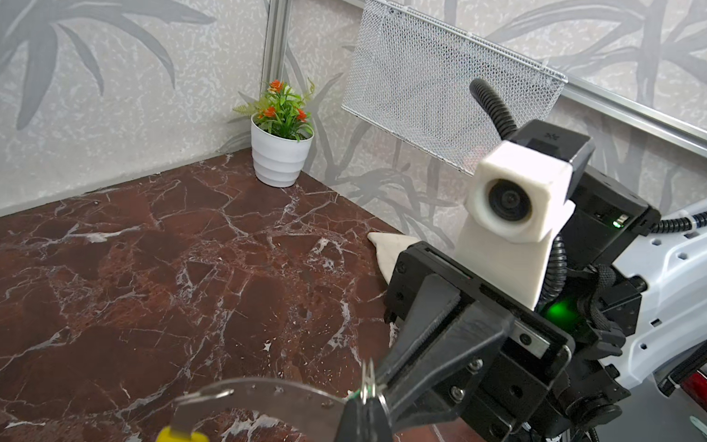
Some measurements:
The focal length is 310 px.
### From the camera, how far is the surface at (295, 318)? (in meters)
roughly 0.454 m

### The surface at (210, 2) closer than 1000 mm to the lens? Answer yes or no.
yes

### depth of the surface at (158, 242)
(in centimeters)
roughly 48.8 cm

